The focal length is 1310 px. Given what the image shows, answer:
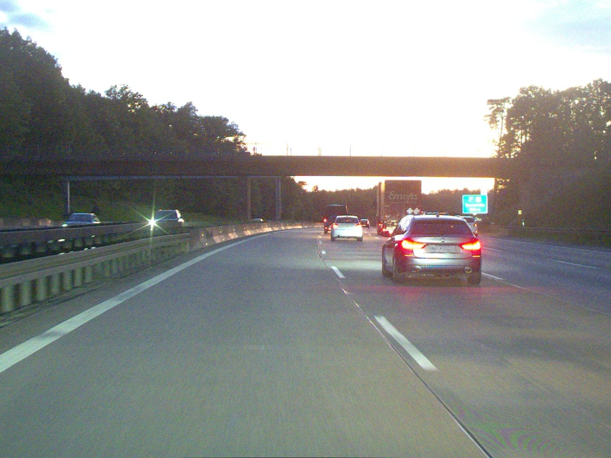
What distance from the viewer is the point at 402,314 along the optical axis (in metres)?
18.8

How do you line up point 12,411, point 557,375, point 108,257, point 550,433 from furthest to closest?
point 108,257
point 557,375
point 12,411
point 550,433

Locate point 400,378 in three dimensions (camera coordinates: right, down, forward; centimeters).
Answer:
(85, 133, 1180)

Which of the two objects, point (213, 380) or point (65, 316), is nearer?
point (213, 380)

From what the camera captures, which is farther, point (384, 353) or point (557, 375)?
point (384, 353)

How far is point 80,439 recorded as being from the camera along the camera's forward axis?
27.6 ft

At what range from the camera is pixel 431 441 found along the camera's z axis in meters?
8.57

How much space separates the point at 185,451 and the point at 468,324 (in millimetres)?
9840

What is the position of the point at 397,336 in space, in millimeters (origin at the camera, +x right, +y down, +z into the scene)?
(1091, 1272, 15542)

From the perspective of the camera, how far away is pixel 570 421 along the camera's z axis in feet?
31.2

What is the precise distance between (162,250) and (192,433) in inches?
1224

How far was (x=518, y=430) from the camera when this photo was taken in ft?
29.4

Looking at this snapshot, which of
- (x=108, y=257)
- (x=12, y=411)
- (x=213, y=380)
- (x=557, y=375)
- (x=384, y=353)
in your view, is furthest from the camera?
(x=108, y=257)

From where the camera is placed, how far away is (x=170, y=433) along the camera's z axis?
8633 millimetres

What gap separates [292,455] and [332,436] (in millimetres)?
707

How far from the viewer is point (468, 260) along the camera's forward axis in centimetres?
2581

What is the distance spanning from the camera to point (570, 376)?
12.0 m

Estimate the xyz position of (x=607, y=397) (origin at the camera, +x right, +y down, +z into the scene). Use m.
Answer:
(2.47, 1.36, 10.73)

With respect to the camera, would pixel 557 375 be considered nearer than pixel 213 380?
No

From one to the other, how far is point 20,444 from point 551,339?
8738mm

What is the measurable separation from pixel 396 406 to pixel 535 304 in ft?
37.4

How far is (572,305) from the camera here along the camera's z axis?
2107cm

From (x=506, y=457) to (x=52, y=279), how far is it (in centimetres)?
1529
